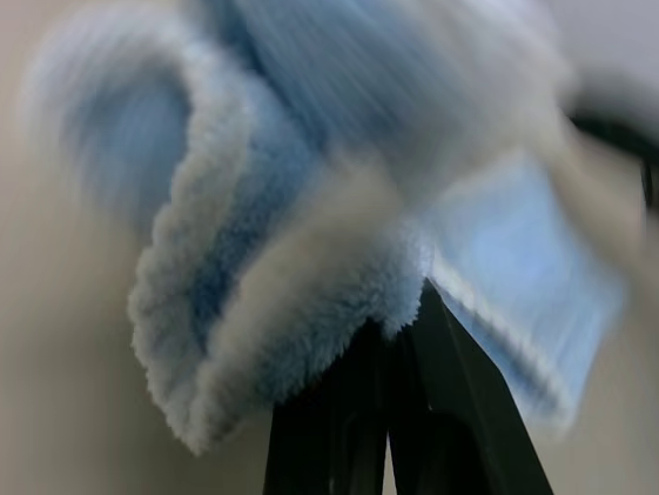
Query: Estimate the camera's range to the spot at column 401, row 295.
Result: Approx. 6.6 cm.
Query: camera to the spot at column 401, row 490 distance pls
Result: Approx. 6.9 cm.
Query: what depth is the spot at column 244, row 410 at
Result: Approx. 6.6 cm.
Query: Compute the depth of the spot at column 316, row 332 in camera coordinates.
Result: Approx. 6.2 cm.
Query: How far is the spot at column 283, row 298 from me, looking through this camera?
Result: Approx. 5.9 cm.
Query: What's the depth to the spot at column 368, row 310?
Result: Approx. 6.6 cm.
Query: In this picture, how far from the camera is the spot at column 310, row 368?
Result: Approx. 6.3 cm.
